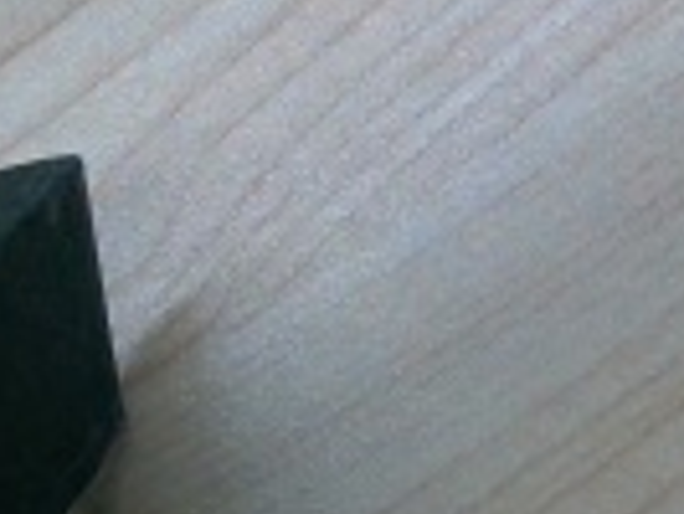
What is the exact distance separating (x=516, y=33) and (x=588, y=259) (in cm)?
2.6

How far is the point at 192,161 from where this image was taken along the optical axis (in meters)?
0.112

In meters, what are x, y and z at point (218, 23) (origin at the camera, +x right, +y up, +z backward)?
(-0.012, 0.024, -0.117)

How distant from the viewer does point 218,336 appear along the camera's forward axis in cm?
10.4

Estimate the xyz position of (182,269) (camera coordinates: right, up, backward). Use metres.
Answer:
(-0.014, -0.001, -0.107)

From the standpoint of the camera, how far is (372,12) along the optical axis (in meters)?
0.115

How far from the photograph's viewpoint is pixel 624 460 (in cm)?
9.4

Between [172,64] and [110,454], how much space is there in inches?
1.54

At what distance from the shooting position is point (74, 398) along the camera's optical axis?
0.286ft

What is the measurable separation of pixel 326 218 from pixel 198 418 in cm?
2.2

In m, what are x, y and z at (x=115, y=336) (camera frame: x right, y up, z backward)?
(-0.020, -0.007, -0.106)

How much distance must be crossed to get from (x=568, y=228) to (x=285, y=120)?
30mm

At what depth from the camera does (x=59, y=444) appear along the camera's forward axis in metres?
0.085

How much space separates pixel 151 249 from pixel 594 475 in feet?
0.151

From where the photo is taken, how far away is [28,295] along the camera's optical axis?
8.1cm

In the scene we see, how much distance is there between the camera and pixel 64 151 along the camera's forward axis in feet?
0.373

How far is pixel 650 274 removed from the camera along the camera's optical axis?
100 millimetres
